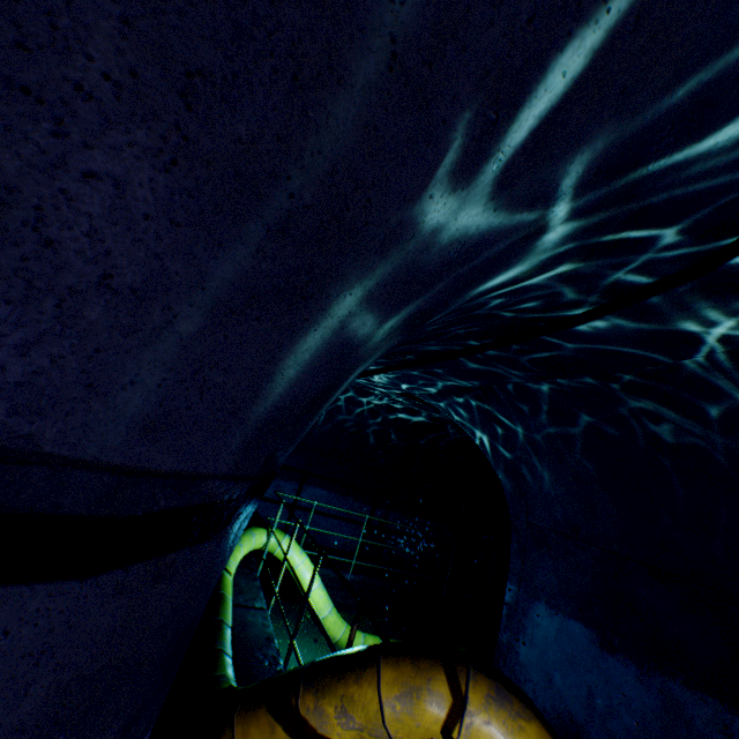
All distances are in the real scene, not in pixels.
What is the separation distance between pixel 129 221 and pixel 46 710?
985 mm

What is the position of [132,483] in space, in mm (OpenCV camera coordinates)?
(-476, 228, 741)

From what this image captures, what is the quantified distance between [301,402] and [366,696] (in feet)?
6.25

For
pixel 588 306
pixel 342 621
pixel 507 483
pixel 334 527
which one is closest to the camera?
pixel 588 306

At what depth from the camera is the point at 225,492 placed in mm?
1028

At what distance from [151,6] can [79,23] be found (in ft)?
0.28

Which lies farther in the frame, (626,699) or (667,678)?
(626,699)

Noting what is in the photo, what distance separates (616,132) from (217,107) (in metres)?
1.04

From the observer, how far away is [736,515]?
3.29 meters

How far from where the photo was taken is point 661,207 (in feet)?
4.74

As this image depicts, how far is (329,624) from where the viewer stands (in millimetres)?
6465

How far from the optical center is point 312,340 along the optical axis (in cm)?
97

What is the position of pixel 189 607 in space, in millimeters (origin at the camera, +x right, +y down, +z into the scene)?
(-562, 746, 1156)

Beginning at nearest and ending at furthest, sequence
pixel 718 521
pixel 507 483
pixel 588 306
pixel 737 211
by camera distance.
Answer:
pixel 737 211, pixel 588 306, pixel 718 521, pixel 507 483

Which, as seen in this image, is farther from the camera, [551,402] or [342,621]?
[342,621]

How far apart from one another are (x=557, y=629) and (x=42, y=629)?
582cm

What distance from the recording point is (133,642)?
92cm

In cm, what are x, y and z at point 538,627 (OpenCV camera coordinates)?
(228, 348, 498)

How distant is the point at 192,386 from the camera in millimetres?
751

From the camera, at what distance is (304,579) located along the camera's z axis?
6.53 m

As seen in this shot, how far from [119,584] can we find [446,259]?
1183 mm

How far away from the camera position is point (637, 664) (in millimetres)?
3885
